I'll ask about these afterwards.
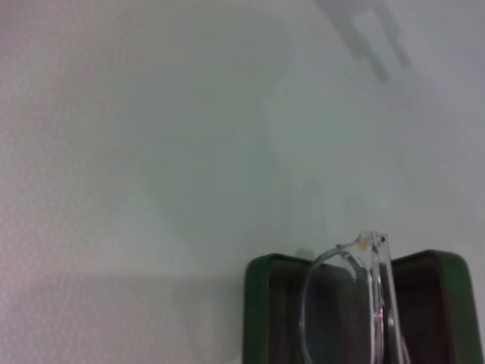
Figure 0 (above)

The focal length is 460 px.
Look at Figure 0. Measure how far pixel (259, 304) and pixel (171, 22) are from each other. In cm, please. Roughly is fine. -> 15 centimetres
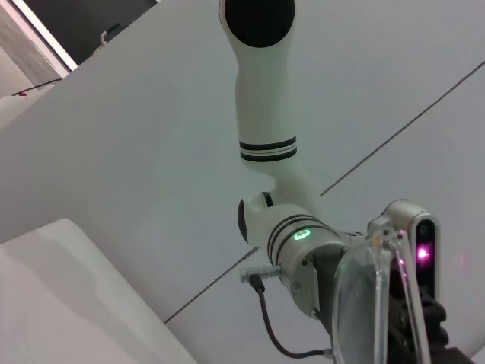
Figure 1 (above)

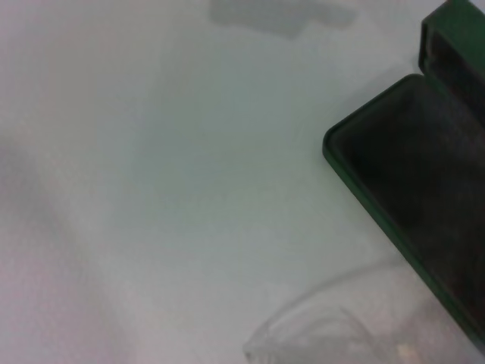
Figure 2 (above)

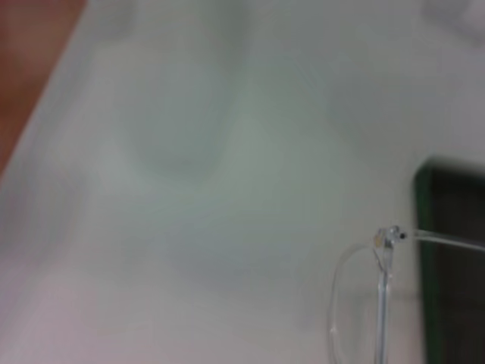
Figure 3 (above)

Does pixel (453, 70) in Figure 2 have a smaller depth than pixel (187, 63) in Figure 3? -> Yep
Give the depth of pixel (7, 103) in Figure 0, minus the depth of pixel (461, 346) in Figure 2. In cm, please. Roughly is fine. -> -4 centimetres
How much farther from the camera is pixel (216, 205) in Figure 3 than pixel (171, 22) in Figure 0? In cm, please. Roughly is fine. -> 4 centimetres
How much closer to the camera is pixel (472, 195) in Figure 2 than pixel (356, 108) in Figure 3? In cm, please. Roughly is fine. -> 11 centimetres
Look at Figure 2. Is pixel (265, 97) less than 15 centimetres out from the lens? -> Nope
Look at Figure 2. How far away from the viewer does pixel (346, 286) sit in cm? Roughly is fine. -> 23 centimetres
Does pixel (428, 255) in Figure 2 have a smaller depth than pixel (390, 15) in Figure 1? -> Yep
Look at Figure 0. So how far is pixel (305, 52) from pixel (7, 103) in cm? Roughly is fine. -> 20 centimetres
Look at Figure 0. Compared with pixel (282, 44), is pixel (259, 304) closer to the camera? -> Yep
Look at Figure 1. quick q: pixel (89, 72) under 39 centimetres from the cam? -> Nope
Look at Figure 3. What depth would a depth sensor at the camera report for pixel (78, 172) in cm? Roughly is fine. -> 27 centimetres
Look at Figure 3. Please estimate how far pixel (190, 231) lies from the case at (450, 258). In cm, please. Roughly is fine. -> 17 centimetres
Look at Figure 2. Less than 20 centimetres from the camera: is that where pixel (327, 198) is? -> Nope
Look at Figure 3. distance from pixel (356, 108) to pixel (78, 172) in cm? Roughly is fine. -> 20 centimetres
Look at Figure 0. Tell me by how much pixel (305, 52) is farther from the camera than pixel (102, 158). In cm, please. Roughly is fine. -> 12 centimetres
